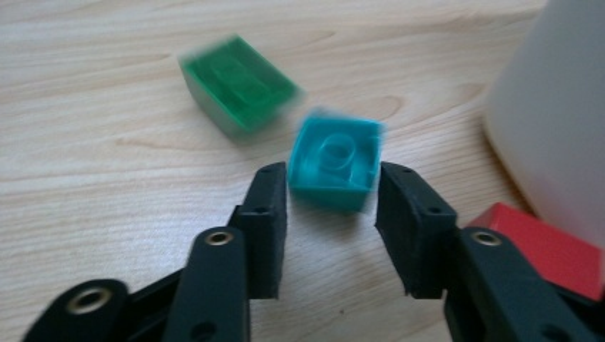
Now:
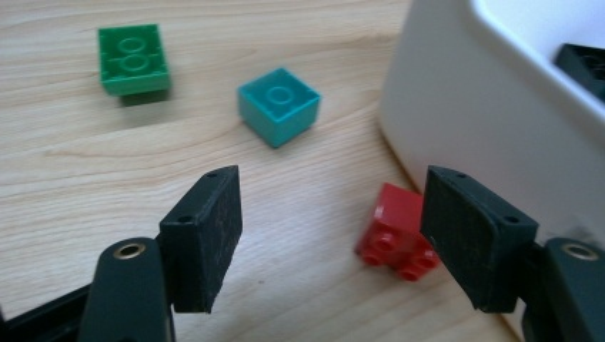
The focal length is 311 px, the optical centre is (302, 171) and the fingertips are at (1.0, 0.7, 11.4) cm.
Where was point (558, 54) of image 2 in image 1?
out of view
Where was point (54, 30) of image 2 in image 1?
[129, 9]
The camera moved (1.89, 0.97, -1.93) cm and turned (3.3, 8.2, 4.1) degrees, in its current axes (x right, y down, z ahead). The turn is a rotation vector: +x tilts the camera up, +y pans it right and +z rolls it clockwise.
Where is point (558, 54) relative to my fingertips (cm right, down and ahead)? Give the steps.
Same point in image 1: out of view, so can't triangulate
Depth by eye: about 22.1 cm
Right of the camera: about 18.4 cm
Down from the camera: about -8.4 cm
From the fingertips = (right, down, depth) - fingertips = (18.4, -8.4, 22.1) - (1.0, 0.7, 11.4) = (17.4, -9.1, 10.7) cm
Between the fingers? no
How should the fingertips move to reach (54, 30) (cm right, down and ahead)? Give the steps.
Same point in image 1: (129, 9)
Lens distortion: small
With the camera's turn undone = (129, 9) rotated by (-3.3, -8.2, -4.1) degrees = (60, 32)
Disparity in x = 60 - 54 = 6 px, too small to triangulate
Depth by eye: about 20.2 cm
Right of the camera: about -16.3 cm
Down from the camera: about -9.3 cm
From the fingertips = (right, down, depth) - fingertips = (-16.3, -9.3, 20.2) - (1.0, 0.7, 11.4) = (-17.3, -10.0, 8.8) cm
Between the fingers? no
